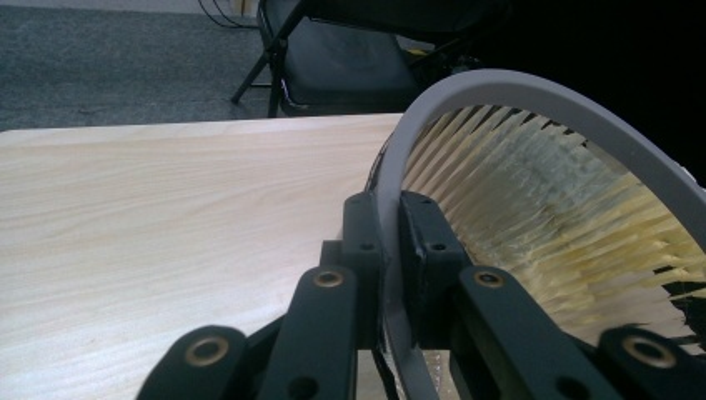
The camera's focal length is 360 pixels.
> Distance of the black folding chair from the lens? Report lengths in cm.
Depth: 89.2 cm.
